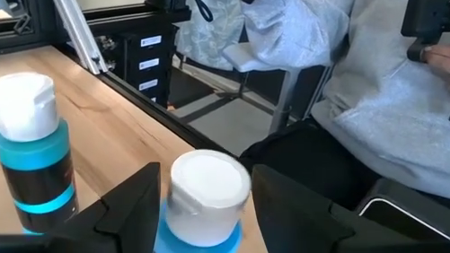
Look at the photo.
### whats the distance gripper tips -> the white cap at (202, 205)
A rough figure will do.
around 2cm

